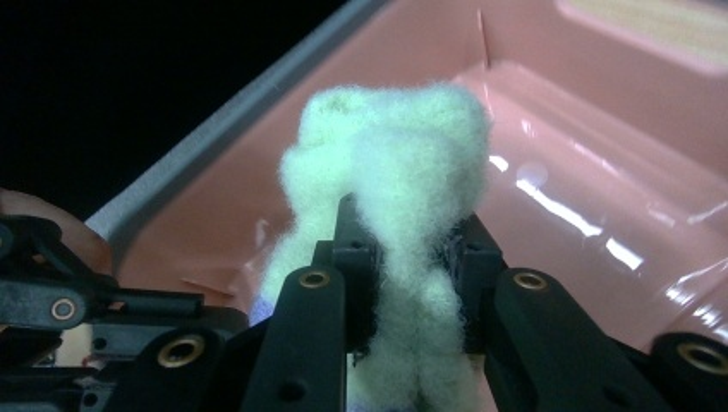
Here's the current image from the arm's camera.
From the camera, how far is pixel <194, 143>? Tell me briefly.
Estimated at 19.0 cm.
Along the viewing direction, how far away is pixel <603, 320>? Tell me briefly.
16.5 cm, roughly.
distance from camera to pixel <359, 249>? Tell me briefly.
7.5 cm or so.
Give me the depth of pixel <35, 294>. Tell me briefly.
Somewhere near 7.8 cm.
